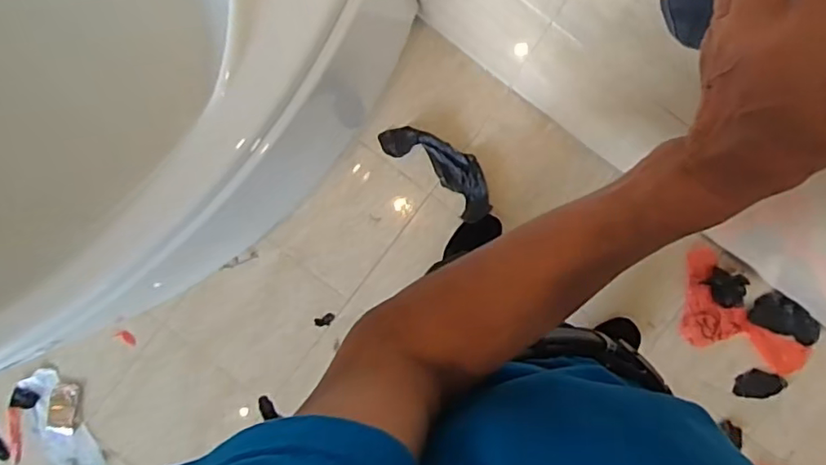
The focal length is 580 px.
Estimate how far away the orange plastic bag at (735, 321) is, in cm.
126.3
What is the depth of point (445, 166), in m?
1.258
